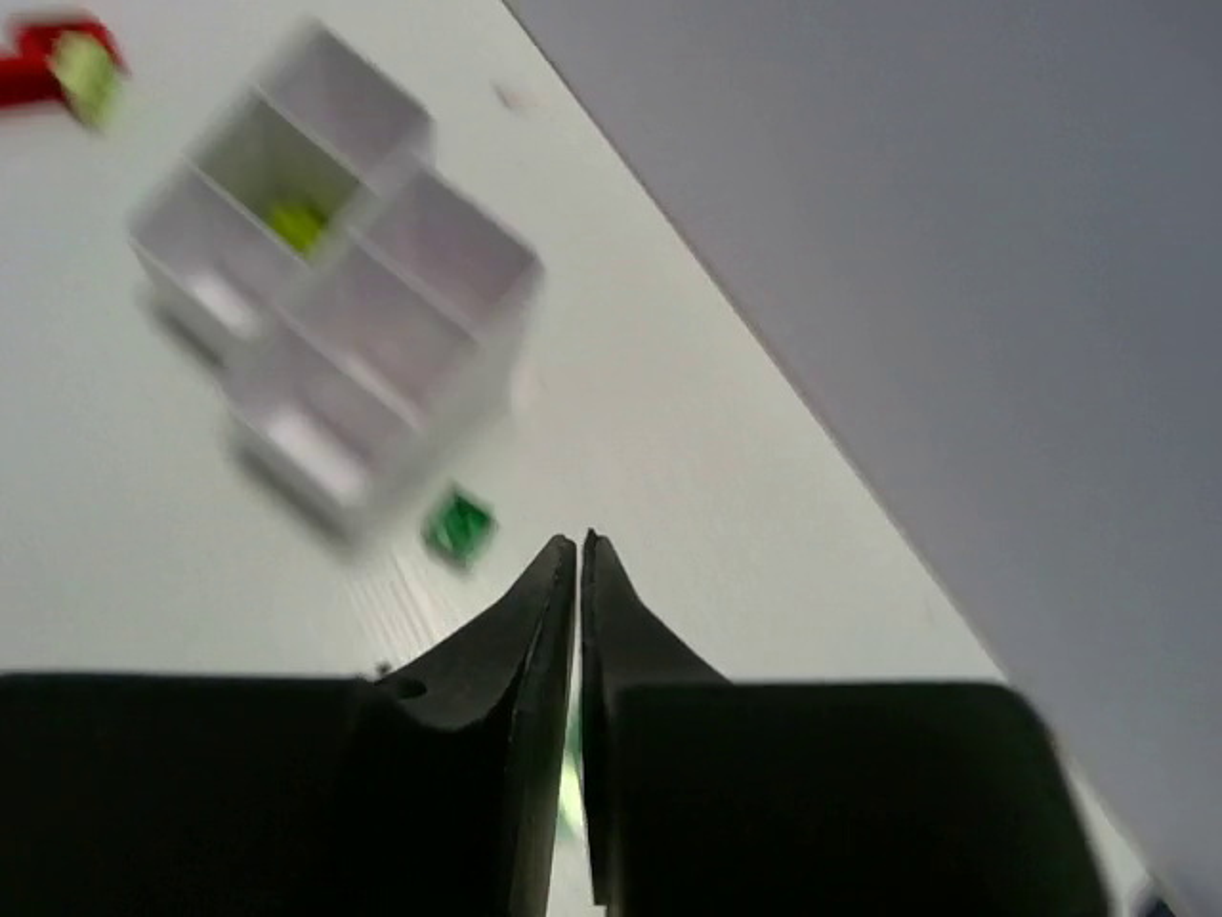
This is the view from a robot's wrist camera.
Q: Rotate this image 180 degrees: would the green one-stud brick near (461,526) then appear higher than the lime green lego near (83,65)?
A: yes
Q: If the lime green lego near (83,65) were pushed a little toward the left edge of the frame, would it get farther from the centre?
A: yes
Q: A person stands in front of the camera, facing it. Which of their hands, left or right, is farther from the lime green lego near (83,65)?
A: left
